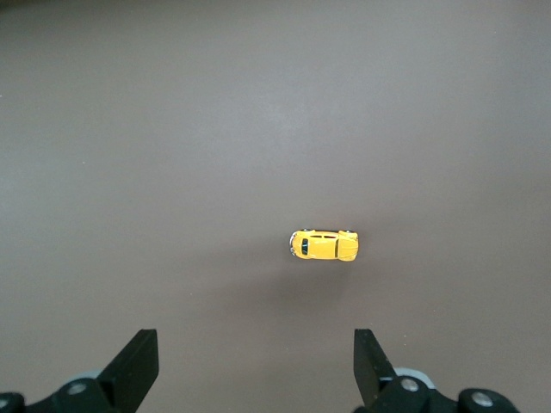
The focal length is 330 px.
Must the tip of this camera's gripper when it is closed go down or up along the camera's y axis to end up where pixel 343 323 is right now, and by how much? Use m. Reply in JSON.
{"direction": "down", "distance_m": 0.134}

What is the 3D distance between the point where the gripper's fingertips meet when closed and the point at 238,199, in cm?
40.1

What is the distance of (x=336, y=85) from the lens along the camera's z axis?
525 mm

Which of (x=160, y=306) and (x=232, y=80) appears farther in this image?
(x=160, y=306)

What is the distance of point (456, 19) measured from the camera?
0.508 m

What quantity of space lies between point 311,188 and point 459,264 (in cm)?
28.0

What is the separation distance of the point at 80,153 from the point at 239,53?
0.311 meters

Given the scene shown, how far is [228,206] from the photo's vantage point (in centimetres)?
55.6

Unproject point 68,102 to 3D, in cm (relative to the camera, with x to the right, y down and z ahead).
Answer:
(-34.4, -17.6, 54.3)

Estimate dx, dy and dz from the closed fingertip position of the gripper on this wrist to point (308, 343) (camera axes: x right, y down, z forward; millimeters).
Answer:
(64, 171, 418)

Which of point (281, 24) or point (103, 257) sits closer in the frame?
point (281, 24)

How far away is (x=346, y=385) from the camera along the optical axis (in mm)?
589

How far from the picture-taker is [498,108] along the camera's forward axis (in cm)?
52.2

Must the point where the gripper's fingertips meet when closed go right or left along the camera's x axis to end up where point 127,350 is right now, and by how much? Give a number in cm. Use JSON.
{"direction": "left", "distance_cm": 5.1}

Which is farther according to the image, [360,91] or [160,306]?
[160,306]

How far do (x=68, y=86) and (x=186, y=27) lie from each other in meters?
0.216

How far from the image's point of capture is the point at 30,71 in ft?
1.766

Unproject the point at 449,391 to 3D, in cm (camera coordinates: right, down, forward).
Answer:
(30.4, 32.0, 58.4)

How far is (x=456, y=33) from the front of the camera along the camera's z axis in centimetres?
51.0

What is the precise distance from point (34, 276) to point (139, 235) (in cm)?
20.7

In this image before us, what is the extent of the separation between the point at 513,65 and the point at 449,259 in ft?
1.048

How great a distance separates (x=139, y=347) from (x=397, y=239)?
19.24 inches

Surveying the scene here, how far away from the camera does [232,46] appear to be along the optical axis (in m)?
0.523

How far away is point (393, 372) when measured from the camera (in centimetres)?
11.4

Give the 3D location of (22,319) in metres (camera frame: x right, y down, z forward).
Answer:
(-0.459, 0.197, 0.594)
